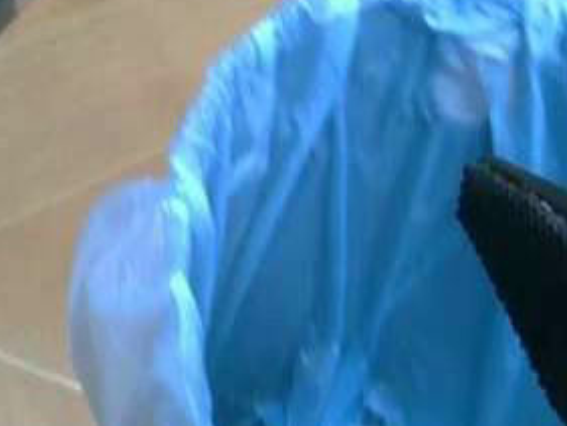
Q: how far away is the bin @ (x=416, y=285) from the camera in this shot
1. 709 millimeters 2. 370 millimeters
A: 2
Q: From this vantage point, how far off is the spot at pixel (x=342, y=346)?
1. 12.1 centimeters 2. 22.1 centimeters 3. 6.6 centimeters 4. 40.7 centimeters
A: 4
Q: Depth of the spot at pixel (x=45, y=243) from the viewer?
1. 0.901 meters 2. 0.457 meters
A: 2
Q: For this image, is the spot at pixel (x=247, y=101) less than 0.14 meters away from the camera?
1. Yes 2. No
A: 2
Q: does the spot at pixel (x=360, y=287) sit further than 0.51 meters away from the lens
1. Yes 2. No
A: 2
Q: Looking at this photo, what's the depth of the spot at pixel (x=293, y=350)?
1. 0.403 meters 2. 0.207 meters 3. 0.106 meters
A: 1
